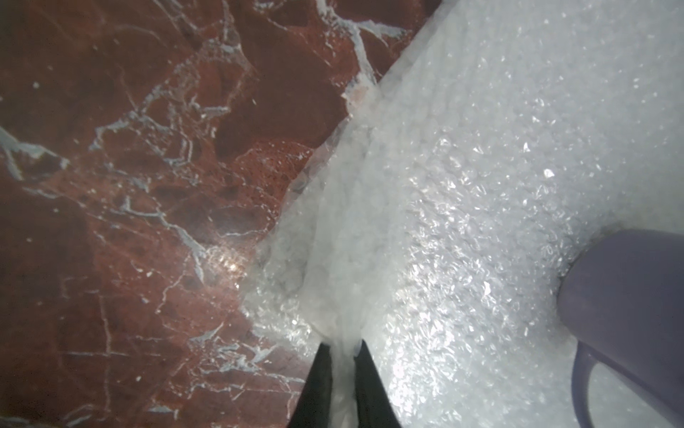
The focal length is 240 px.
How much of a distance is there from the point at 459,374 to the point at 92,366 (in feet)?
0.683

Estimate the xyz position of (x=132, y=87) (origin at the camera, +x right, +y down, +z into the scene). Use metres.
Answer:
(-0.099, -0.055, 0.113)

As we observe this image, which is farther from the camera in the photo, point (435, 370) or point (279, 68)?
point (435, 370)

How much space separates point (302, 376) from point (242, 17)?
0.188m

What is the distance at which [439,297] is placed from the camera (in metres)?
0.138

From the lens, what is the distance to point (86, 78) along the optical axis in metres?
0.110

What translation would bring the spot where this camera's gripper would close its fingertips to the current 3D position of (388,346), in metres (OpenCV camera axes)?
(0.028, 0.024, 0.048)

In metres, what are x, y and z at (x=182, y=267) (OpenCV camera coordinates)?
(-0.085, 0.027, 0.128)

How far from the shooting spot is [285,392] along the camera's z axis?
0.148 m

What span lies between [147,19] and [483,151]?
173mm

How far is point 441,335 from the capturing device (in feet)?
0.463

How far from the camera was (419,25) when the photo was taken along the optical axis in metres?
0.127

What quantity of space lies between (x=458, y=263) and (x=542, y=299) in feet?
0.202

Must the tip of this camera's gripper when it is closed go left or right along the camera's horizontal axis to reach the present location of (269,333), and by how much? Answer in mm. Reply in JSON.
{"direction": "left", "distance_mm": 42}

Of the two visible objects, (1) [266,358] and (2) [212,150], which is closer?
(2) [212,150]

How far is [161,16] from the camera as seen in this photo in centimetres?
11.1

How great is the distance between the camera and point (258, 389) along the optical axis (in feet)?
0.477

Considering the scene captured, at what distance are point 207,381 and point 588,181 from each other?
24.3cm

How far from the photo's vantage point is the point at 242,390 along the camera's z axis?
0.472 ft

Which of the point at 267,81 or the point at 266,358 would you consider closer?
the point at 267,81

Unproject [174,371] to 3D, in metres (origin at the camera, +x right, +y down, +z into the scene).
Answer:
(-0.095, 0.085, 0.136)

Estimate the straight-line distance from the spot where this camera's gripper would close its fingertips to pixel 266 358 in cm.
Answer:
7.3

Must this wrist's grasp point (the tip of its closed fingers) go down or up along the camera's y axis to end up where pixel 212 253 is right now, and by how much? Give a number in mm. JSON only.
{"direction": "up", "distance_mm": 30}

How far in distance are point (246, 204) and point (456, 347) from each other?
144mm

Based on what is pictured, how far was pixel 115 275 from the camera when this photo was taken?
0.124 m
